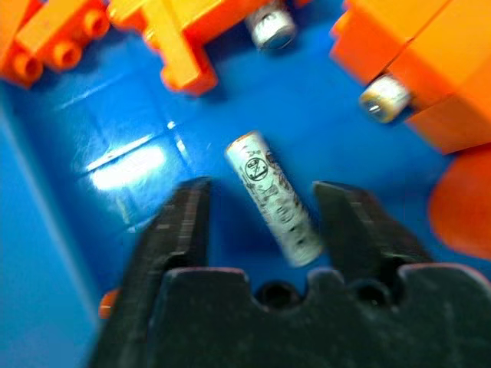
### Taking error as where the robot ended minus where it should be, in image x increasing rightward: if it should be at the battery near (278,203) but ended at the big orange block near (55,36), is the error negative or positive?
negative

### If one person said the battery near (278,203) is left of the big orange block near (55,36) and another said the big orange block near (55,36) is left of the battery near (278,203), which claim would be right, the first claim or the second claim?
the second claim

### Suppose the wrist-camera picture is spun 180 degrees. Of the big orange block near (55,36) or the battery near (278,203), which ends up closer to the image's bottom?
the big orange block

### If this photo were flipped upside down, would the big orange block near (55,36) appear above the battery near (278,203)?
no

